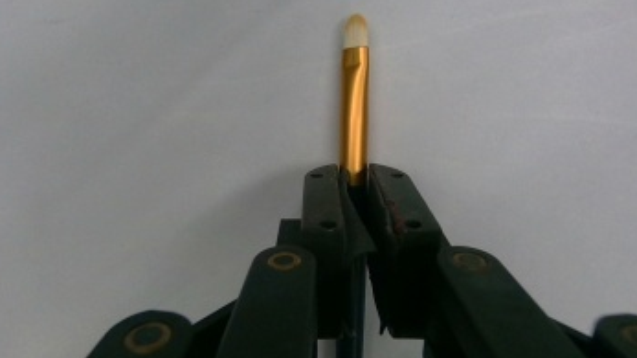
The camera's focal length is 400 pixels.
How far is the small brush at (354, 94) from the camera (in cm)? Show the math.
Actual size ≈ 4.4 cm
Opposite edges: (353, 186), (356, 15)
Size in the image = √((356 − 353)² + (186 − 15)²) = 171 px
Distance from the camera = focal length × actual size / size in the image = 400 × 4.4 / 171 = 10.3 cm
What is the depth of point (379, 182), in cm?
8.8
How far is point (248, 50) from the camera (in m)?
0.104
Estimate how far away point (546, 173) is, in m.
0.107
